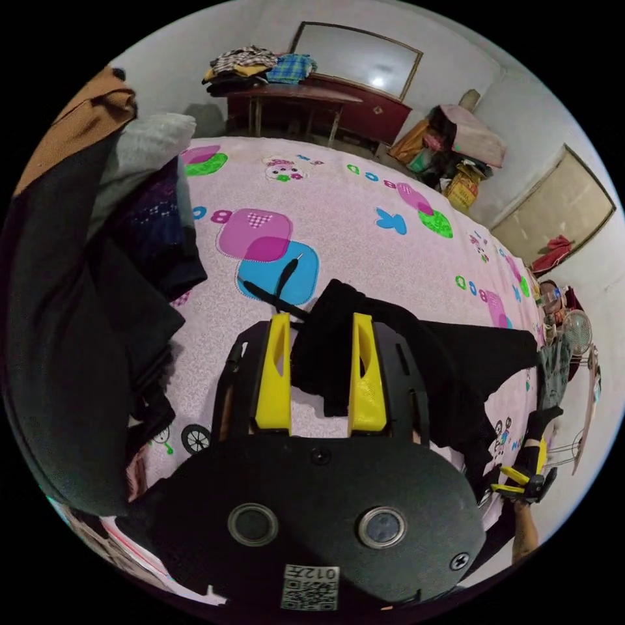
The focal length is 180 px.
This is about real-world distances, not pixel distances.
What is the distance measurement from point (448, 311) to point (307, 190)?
358 mm

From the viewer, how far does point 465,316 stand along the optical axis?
0.974 ft

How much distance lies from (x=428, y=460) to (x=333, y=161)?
1.799 ft

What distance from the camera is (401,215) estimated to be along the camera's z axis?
344 millimetres

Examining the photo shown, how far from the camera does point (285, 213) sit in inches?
11.21

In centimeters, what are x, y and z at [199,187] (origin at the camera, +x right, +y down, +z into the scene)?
(-23.8, -26.9, 27.7)

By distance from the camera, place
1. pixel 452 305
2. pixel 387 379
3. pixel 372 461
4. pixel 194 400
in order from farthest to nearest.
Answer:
pixel 452 305 > pixel 194 400 > pixel 387 379 > pixel 372 461

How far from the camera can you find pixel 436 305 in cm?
28.7

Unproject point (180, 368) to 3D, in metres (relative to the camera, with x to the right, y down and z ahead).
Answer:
(-0.169, 0.063, 0.189)

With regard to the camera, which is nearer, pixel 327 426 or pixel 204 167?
pixel 327 426

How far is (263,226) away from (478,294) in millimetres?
489

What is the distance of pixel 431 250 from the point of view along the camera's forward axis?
0.330 meters

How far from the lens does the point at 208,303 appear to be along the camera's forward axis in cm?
21.9

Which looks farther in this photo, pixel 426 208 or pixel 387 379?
pixel 426 208

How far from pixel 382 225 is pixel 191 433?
0.455m

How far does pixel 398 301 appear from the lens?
272mm

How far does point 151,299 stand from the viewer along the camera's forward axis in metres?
0.125

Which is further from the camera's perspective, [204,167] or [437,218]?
[437,218]

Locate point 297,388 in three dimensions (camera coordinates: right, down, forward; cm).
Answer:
(-2.0, 8.5, 20.9)

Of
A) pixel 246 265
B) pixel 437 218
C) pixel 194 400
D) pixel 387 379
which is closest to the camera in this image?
pixel 387 379

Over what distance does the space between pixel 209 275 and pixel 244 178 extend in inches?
9.46

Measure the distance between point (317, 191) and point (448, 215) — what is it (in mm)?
397

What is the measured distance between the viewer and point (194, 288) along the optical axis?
8.70 inches
